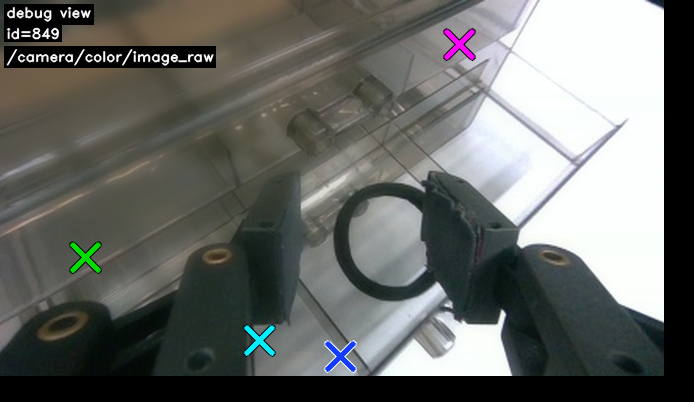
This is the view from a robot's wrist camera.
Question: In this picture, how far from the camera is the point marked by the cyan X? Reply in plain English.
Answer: The depth is 14.9 cm.

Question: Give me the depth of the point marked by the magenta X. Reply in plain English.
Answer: 13.3 cm, roughly.

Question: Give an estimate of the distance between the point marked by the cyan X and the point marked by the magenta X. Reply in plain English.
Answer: ~14.9 cm

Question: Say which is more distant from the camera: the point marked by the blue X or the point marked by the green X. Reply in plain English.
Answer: It would be the point marked by the blue X.

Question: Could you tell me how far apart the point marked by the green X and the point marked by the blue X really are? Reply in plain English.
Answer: roughly 10.7 cm

